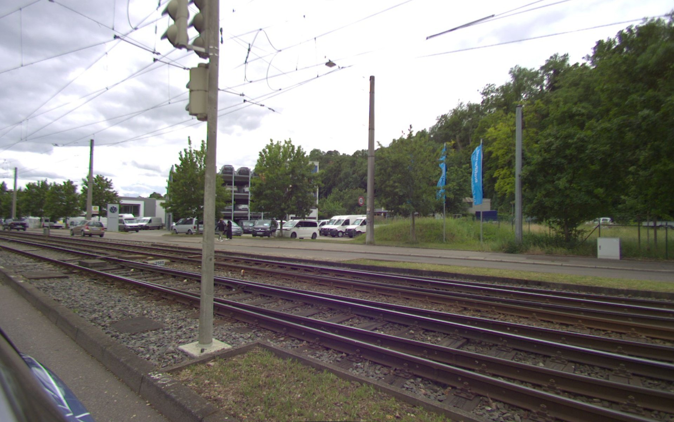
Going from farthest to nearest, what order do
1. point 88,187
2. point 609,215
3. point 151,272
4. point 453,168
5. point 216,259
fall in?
point 88,187 > point 453,168 > point 609,215 > point 216,259 > point 151,272

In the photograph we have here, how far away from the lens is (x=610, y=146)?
1446 cm

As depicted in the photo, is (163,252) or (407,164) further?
(407,164)

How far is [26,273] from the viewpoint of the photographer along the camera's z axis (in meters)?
9.68

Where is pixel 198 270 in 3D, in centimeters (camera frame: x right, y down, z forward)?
(-409, 182, 1079)

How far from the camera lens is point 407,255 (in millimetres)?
18256

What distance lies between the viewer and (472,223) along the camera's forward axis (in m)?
29.6

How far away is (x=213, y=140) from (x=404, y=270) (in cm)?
748

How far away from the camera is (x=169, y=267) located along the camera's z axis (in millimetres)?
11638

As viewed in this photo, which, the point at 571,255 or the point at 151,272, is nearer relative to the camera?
the point at 151,272

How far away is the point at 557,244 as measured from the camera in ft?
60.0

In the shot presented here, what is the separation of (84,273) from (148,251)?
7915 mm

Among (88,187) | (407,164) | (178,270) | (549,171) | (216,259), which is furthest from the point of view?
(88,187)

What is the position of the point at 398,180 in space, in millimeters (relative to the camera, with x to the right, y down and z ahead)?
(4261, -1790, 22440)

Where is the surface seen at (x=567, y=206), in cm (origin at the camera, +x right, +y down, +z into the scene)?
(1135, -14, 1687)

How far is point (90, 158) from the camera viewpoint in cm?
4285

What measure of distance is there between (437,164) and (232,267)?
16422 mm

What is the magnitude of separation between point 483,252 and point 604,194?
6708 mm

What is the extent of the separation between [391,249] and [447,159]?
698cm

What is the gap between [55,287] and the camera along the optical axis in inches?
301

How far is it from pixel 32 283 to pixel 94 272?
9.61 feet

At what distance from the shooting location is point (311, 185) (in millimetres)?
29745

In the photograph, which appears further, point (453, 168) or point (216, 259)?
point (453, 168)
